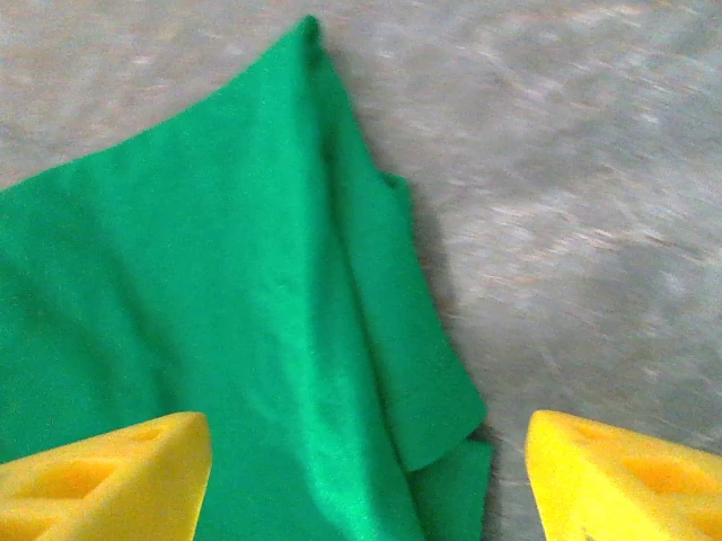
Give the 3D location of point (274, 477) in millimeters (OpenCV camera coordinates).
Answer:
(-34, 79, 164)

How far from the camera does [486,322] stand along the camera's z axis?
14.3 centimetres

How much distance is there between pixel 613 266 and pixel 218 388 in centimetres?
15.2

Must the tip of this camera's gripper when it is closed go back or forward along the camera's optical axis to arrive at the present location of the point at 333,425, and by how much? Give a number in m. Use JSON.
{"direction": "forward", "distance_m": 0.047}

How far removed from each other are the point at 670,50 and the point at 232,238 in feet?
0.522

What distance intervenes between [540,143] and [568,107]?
1.3cm

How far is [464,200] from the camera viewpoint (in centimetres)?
14.7

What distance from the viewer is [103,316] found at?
0.208 metres

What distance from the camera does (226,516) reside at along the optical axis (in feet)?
0.550

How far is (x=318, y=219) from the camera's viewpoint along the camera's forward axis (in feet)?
0.498

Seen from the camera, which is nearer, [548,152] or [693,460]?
[693,460]

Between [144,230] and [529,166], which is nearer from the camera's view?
[529,166]

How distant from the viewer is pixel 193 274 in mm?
193

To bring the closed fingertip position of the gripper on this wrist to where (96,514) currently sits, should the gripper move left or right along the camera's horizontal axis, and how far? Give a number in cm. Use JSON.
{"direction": "left", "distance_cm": 3.5}

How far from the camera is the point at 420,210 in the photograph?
15.5 centimetres

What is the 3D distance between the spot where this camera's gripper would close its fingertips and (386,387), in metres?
0.048

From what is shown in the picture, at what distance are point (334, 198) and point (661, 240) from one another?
10.0cm

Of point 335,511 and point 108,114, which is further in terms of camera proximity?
point 108,114

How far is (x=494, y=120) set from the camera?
5.61 inches

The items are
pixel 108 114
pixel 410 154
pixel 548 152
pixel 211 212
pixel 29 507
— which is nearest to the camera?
pixel 29 507

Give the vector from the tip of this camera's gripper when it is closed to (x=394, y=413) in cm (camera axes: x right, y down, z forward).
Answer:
(0.9, 1.1, 4.6)

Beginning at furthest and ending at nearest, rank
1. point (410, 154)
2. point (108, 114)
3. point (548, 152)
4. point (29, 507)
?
1. point (108, 114)
2. point (410, 154)
3. point (548, 152)
4. point (29, 507)

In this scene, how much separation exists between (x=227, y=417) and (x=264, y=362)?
1.17 inches

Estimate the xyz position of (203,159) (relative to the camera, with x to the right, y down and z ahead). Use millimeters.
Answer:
(-71, -47, 193)

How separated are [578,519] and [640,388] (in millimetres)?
64

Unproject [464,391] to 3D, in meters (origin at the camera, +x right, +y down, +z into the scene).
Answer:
(0.032, 0.040, 0.142)

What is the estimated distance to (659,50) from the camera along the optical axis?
120mm
